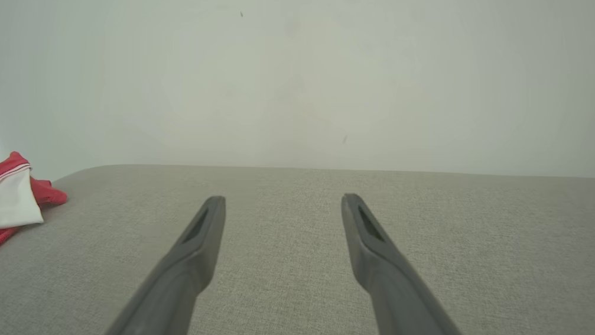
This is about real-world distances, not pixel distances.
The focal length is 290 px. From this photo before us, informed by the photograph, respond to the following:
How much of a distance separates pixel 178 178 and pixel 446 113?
47.9 centimetres

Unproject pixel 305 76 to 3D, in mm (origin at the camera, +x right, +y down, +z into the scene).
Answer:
(15, -174, 574)

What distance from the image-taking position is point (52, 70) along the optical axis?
2.447 feet

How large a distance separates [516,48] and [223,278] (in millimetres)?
547

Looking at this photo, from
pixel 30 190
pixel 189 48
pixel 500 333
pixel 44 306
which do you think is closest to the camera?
pixel 500 333

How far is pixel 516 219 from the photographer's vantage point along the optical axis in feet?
0.953

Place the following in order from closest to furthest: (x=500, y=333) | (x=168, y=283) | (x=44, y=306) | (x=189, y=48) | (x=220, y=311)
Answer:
(x=168, y=283), (x=500, y=333), (x=220, y=311), (x=44, y=306), (x=189, y=48)

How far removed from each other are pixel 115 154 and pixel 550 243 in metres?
0.919

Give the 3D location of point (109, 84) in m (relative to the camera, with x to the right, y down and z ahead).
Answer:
(-0.463, -0.203, 0.712)

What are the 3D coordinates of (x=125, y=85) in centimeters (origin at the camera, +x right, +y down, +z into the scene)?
(-41.2, -19.7, 69.8)

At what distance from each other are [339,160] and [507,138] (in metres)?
0.303

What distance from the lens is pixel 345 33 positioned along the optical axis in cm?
52.9

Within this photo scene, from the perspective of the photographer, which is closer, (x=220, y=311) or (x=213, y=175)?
(x=220, y=311)

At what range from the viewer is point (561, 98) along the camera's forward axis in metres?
0.469

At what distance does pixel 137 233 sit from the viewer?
1.068ft

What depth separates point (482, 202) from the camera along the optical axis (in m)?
0.326

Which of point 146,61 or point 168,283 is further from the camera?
point 146,61

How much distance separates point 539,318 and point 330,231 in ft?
0.579

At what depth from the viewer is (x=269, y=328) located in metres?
0.201

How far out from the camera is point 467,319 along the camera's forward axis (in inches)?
7.56

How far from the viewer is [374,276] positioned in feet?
0.254

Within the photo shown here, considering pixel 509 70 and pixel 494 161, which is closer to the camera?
pixel 509 70

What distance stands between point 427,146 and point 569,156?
235mm
